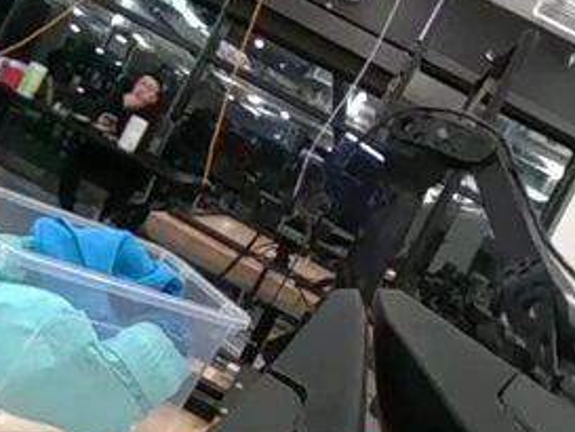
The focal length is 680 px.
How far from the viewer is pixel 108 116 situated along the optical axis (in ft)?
15.02

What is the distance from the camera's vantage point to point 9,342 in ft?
1.73

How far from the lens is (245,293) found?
2.12 m

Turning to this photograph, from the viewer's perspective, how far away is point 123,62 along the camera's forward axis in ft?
15.78

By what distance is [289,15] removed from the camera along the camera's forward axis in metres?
4.81

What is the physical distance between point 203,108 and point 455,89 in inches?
70.13

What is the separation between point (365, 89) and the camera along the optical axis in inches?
188.52

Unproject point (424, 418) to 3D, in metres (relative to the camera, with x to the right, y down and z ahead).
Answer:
(0.015, 0.022, 0.076)

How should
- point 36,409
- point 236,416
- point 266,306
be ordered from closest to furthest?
point 236,416, point 36,409, point 266,306

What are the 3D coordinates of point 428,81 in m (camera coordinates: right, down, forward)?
(1.000, -0.952, 4.766)

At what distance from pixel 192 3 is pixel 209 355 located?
4.55 meters

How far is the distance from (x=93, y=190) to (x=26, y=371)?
4265 millimetres

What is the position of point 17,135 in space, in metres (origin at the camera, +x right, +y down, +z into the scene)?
(-1.835, -0.548, 4.712)

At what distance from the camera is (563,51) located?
4698 mm

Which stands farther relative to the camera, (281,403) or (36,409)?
(36,409)

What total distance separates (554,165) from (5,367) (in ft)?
15.39

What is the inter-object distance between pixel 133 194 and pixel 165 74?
890 mm

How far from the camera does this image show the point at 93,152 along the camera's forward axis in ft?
15.24

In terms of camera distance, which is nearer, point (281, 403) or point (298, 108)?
point (281, 403)

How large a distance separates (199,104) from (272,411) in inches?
190.53

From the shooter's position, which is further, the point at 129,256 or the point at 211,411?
the point at 211,411

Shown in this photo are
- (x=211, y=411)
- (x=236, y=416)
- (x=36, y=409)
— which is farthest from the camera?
(x=211, y=411)

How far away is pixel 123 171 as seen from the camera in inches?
181.48
